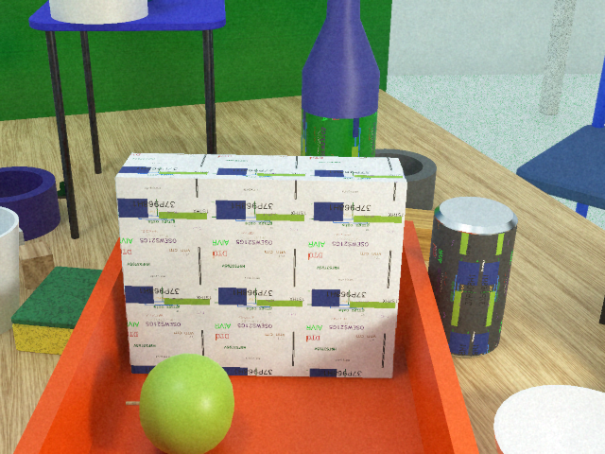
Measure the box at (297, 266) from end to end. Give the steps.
True span ≈ 20.6 cm
Edges: (122, 263), (400, 268)
Span in pixels = √((400 − 122)² + (268 − 263)²) = 278 px
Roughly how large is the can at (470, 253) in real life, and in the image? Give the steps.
True span ≈ 13.3 cm
Edges: (454, 356), (479, 197)
Span in pixels = √((479 − 454)² + (356 − 197)²) = 161 px
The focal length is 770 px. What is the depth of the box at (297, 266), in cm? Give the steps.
Distance from the camera = focal length × true span / span in pixels = 770 × 20.6 / 278 = 57.1 cm
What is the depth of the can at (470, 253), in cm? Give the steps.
Distance from the camera = focal length × true span / span in pixels = 770 × 13.3 / 161 = 63.6 cm
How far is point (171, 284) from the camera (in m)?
0.579
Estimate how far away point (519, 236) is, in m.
0.853
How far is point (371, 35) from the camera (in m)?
1.330
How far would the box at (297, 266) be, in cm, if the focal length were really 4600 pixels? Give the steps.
Distance from the camera = focal length × true span / span in pixels = 4600 × 20.6 / 278 = 340.9 cm
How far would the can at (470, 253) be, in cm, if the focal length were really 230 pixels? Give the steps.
Distance from the camera = focal length × true span / span in pixels = 230 × 13.3 / 161 = 19.0 cm
